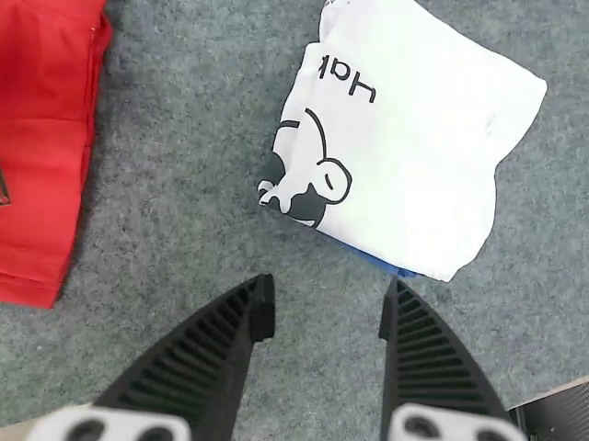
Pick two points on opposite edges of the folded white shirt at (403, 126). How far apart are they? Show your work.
Physical span ≈ 15.4 cm
Edge pixels: (354, 250), (444, 24)
Span in pixels = √((444 - 354)² + (250 - 24)²) = 243 px
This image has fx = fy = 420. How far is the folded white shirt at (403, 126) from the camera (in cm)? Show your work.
Depth = focal length × physical span / span in pixels = 420 × 15.4 / 243 = 26.6 cm
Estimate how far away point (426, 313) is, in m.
0.114
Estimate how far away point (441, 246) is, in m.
0.260
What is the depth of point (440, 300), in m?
0.315
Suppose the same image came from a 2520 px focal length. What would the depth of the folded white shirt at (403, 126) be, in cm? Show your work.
Depth = focal length × physical span / span in pixels = 2520 × 15.4 / 243 = 159.7 cm
